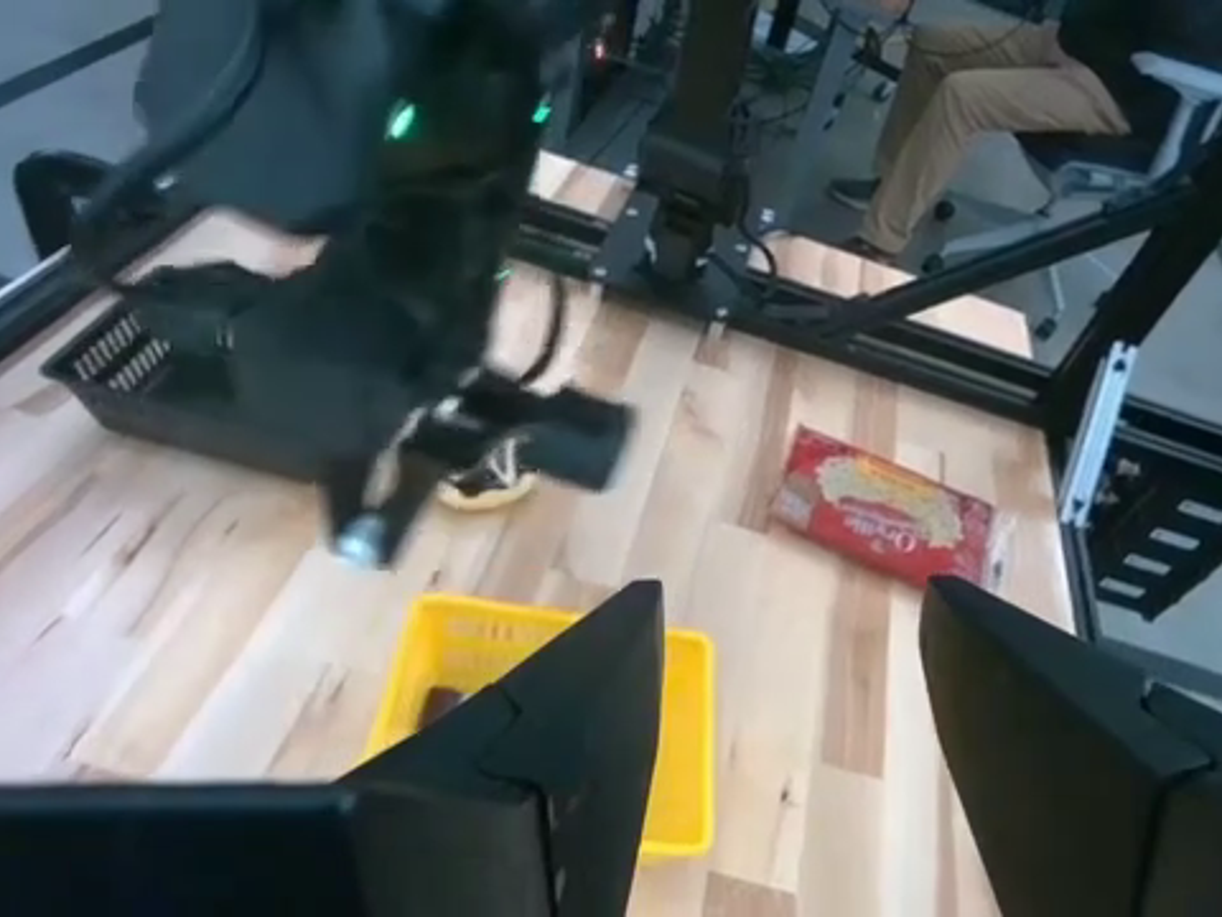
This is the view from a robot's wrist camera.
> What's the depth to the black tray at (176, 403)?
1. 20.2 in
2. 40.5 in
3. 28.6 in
1
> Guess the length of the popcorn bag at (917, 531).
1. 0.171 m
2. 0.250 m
1
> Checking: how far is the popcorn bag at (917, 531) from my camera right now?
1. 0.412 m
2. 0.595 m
2
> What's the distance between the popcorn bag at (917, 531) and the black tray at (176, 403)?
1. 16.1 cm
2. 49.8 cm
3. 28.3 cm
2
